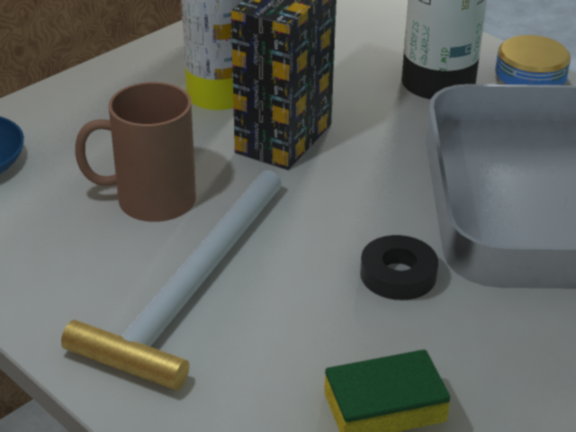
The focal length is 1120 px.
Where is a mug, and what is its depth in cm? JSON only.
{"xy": [148, 150], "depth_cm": 105.4}
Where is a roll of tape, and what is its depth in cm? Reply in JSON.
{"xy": [399, 279], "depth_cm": 101.2}
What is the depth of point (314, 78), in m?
1.16
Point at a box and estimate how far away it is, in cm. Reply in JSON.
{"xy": [282, 76], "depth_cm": 111.1}
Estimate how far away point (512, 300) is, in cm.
102.0
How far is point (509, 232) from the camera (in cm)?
109.3
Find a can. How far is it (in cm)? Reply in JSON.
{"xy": [532, 61], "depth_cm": 129.3}
